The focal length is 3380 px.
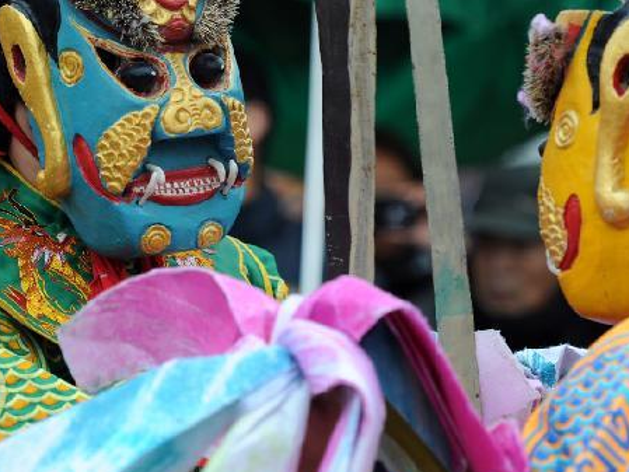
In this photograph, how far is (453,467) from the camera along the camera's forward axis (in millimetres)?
4598

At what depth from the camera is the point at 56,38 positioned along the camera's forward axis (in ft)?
21.7

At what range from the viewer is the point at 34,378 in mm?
6065

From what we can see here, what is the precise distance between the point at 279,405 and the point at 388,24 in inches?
415

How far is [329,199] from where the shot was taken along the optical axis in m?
5.68

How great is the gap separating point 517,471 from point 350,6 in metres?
1.30

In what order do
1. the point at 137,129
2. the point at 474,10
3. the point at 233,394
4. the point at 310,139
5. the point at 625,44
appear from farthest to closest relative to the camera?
the point at 474,10
the point at 310,139
the point at 137,129
the point at 625,44
the point at 233,394

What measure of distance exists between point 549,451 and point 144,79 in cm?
230

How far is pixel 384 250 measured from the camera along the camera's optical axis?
1123 cm

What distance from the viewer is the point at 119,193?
6.56 metres

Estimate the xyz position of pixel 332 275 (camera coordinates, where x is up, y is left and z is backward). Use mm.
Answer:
(-66, -31, -5680)

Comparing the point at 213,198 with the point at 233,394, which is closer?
the point at 233,394

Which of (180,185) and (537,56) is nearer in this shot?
(537,56)

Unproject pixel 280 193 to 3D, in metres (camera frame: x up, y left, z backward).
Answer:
(0.16, 0.13, -13.16)

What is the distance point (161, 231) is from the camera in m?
6.64

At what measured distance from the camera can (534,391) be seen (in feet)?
20.9

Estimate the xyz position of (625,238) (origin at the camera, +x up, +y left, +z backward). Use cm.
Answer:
(0, -46, -503)

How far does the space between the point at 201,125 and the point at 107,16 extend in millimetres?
281

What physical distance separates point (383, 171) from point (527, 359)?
5.15 meters

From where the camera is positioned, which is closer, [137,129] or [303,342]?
[303,342]

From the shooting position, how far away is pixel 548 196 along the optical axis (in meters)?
5.26

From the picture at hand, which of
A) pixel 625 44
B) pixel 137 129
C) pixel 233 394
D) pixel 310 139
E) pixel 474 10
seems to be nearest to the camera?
pixel 233 394

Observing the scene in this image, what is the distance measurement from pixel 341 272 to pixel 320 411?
49.3 inches
